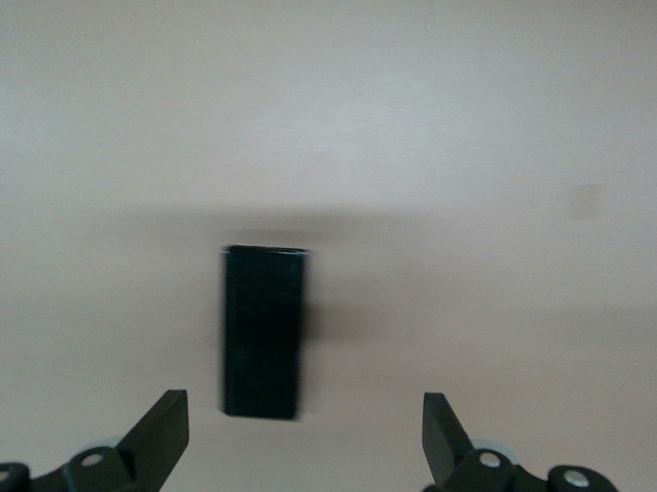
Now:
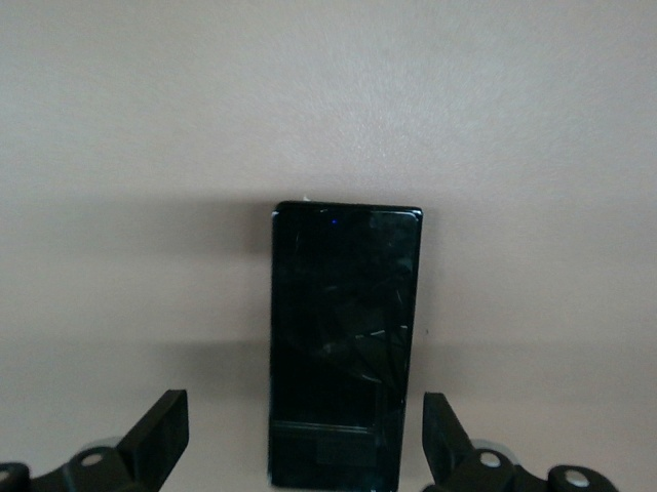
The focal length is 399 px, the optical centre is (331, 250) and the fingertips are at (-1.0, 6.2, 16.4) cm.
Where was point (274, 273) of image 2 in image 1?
[227, 292]
